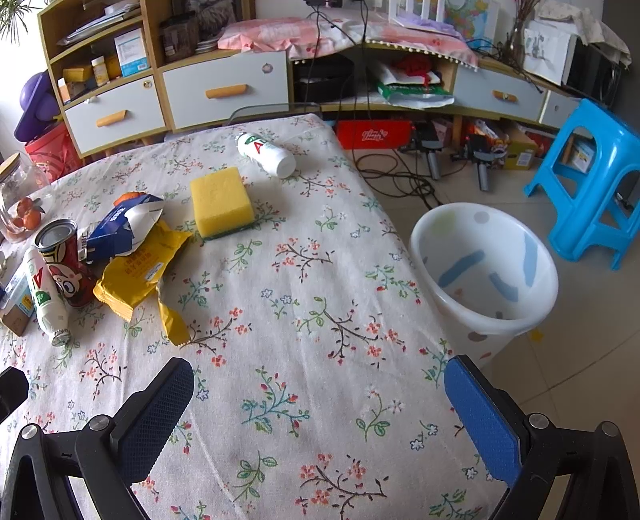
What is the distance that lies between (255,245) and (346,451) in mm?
205

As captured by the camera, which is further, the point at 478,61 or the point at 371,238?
the point at 478,61

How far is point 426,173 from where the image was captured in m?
0.849

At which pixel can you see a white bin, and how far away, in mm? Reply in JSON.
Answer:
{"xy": [484, 276], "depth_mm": 365}

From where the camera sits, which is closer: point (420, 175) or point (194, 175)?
point (194, 175)

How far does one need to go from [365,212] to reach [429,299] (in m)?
0.120

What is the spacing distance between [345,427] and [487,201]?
2.914 ft

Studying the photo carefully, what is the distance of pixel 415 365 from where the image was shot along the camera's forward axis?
0.198 m

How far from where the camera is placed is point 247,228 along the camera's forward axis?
0.283m

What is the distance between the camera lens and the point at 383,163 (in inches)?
34.80

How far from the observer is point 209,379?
0.188 meters

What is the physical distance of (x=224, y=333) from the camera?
8.29 inches

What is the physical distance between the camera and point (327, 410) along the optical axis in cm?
17.8

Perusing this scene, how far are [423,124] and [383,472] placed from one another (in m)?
1.047

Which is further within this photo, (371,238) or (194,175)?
(194,175)

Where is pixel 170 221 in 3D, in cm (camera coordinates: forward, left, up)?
(29.8, 18.4, 5.6)

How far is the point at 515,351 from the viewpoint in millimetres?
401

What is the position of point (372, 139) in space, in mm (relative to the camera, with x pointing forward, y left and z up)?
(878, -198, 454)
